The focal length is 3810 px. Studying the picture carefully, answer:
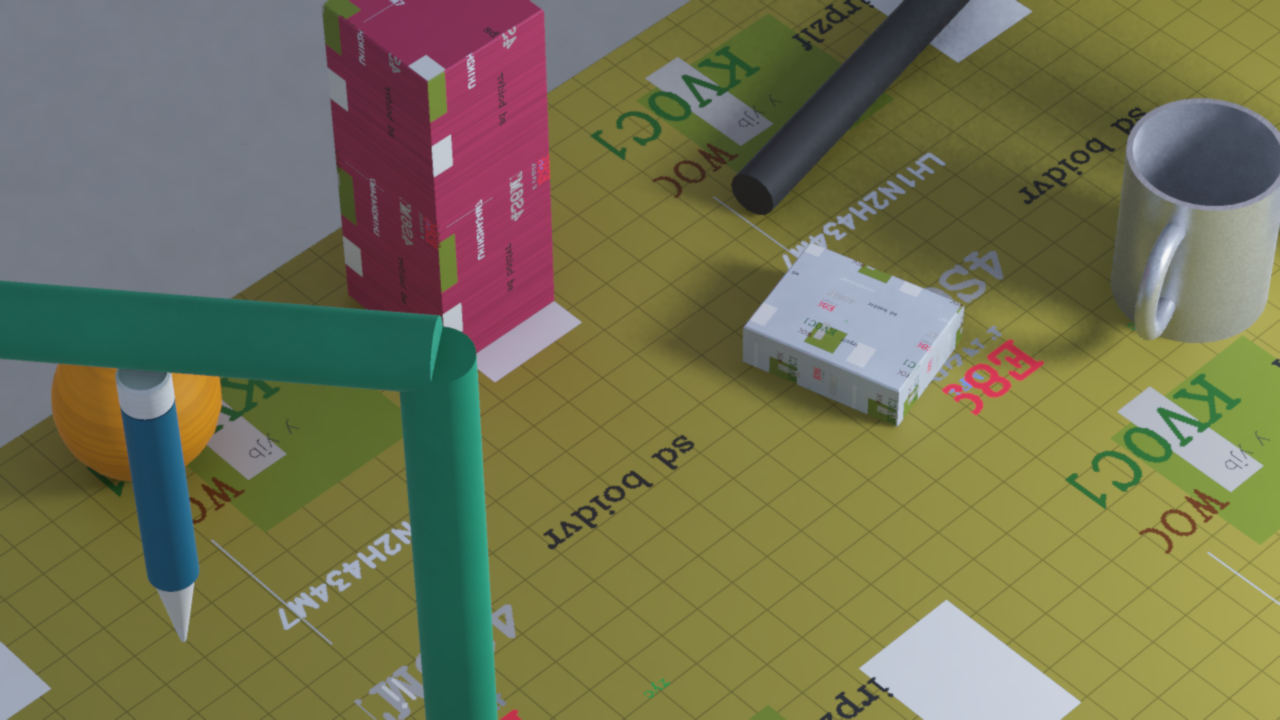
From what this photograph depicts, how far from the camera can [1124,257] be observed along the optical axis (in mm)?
1808

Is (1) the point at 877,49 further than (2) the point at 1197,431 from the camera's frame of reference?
Yes

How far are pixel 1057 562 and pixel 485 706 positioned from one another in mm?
488

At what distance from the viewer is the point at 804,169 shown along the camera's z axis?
73.92 inches

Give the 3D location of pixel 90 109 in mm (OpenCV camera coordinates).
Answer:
(-422, -193, 2933)

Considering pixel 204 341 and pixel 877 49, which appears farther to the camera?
pixel 877 49

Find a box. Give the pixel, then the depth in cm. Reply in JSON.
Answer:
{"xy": [853, 334], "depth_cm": 178.6}

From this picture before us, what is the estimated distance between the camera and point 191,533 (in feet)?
4.101

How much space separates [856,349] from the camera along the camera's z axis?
178.0 cm

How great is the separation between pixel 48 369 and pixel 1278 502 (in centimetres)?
123.2

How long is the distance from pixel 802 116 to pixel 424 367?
740 mm

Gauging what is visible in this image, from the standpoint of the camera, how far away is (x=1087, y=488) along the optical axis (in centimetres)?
175.3

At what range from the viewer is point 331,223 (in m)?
2.846

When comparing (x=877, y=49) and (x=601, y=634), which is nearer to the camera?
(x=601, y=634)

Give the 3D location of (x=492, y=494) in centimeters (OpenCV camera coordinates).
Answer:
(-6.8, 6.2, 175.4)

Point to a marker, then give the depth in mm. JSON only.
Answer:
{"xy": [160, 488], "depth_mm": 1224}

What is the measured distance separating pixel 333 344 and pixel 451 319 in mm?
608

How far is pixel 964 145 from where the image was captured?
75.17 inches

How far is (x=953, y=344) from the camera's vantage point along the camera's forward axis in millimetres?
1809
